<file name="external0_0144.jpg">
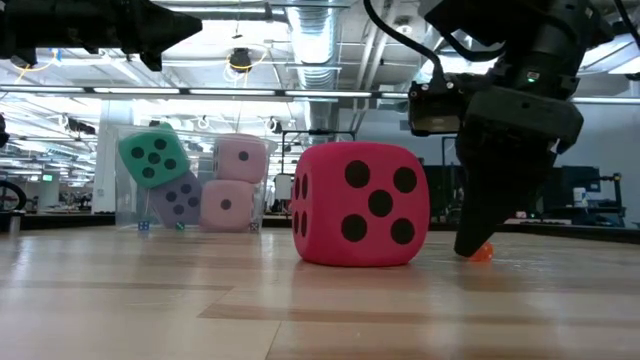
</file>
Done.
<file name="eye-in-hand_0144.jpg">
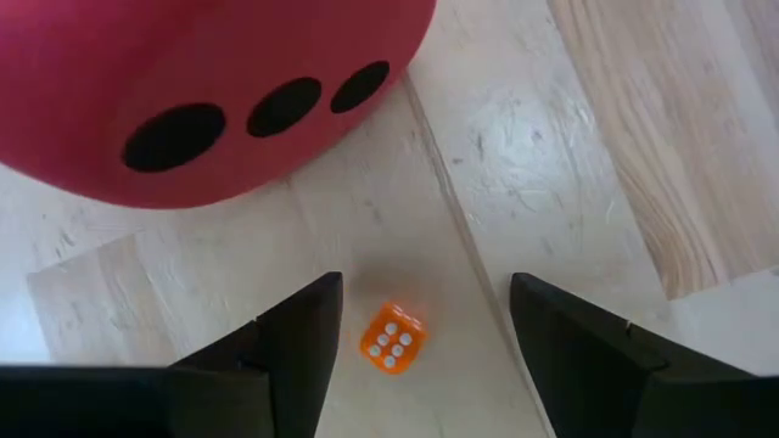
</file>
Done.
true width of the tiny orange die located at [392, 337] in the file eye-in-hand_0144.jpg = 0.6in
